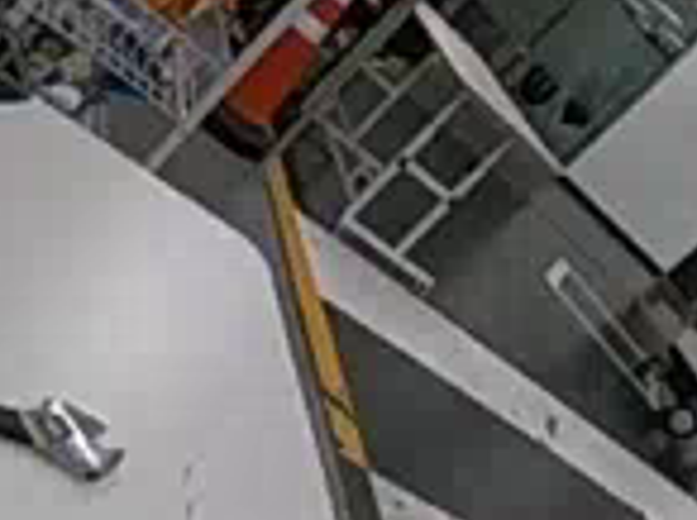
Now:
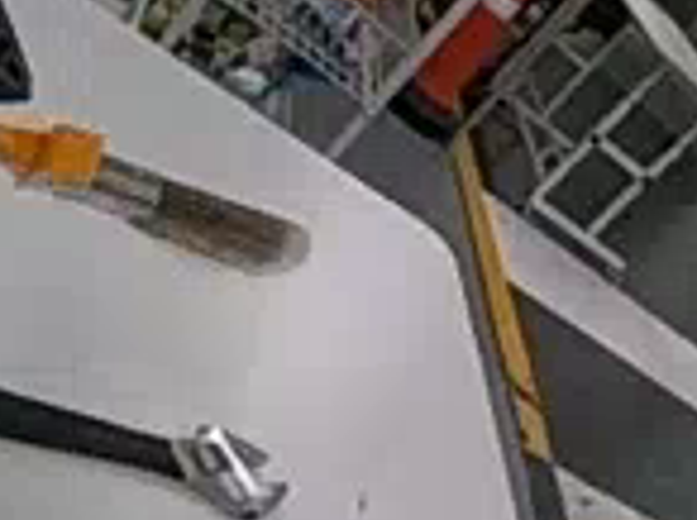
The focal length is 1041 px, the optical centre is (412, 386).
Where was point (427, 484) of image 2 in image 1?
[246, 456]
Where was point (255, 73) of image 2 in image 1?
[70, 89]
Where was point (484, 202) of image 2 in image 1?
[296, 221]
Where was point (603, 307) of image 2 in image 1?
[413, 321]
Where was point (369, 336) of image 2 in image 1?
[192, 329]
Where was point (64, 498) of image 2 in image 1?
out of view
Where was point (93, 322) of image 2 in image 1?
out of view
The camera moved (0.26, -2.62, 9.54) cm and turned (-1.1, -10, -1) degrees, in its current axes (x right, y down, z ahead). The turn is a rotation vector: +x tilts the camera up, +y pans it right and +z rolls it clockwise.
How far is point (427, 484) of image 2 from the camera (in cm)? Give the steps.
Same point in image 1: (246, 456)
Lens distortion: small
Without the rotation = (246, 456) rotated by (1.1, 10, 1) degrees = (428, 434)
Shift in y = 434 - 484 = -50 px
Pixels from centre = 434 - 386 = 48 px
Depth = (focal length × move down - pixels from centre × move ahead) / shift = (1041 × (-2.62) - 48 × 9.54) / (-50) = (-2727.42 - 457.92) / (-50) = -3185.34 / (-50) = 63.7 cm
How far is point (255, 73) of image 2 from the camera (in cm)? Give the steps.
Same point in image 1: (70, 89)
Lens distortion: small
Without the rotation = (70, 89) rotated by (1.1, 10, 1) degrees = (266, 75)
Shift in x = 266 - 255 = 11 px
Pixels from centre = 266 - 412 = -146 px
Depth = (focal length × move right - pixels from centre × move ahead) / shift = (1041 × 0.26 - (-146) × 9.54) / 11 = (270.66 - (-1392.84)) / 11 = 1663.5 / 11 = 151.2 cm
